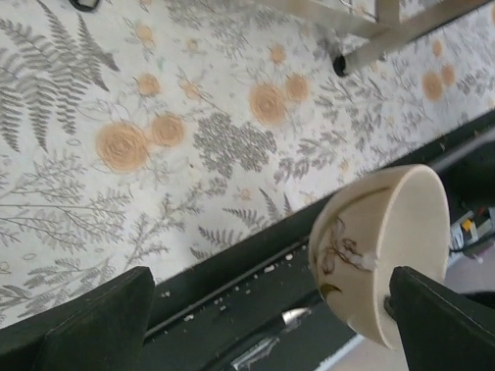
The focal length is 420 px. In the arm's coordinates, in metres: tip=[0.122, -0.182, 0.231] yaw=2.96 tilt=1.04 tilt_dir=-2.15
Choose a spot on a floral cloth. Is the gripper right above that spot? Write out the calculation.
Floral cloth: at (92, 142)
Where the gripper would land: (123, 249)
Error right in the image ≈ -0.024 m
Error up in the image ≈ 0.082 m
Image right, in the arm's axes = (cos(yaw), sin(yaw)) = (cos(2.96), sin(2.96)) = (-0.984, 0.181)
Image up, in the arm's axes = (-sin(yaw), cos(yaw)) = (-0.181, -0.984)
Move = error right · image right + error up · image up = -0.024 · (-0.984, 0.181) + 0.082 · (-0.181, -0.984) = (0.009, -0.085) m
Goal = tip + move = (0.122, -0.182) + (0.009, -0.085) = (0.131, -0.267) m
Distance to move = √(0.009² + (-0.085)²) = 0.085 m
Lined up (within 0.02 m)? 0.085 ≥ 0.02, so no
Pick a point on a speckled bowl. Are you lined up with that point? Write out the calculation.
Speckled bowl: at (380, 226)
Where the gripper would land: (123, 249)
Error right in the image ≈ 0.087 m
Error up in the image ≈ 0.016 m
Image right, in the arm's axes = (cos(yaw), sin(yaw)) = (cos(2.96), sin(2.96)) = (-0.984, 0.181)
Image up, in the arm's axes = (-sin(yaw), cos(yaw)) = (-0.181, -0.984)
Move = error right · image right + error up · image up = 0.087 · (-0.984, 0.181) + 0.016 · (-0.181, -0.984) = (-0.089, 0.000) m
Goal = tip + move = (0.122, -0.182) + (-0.089, 0.000) = (0.033, -0.182) m
Distance to move = √((-0.089)² + 0.000²) = 0.089 m
Lined up (within 0.02 m)? 0.089 ≥ 0.02, so no
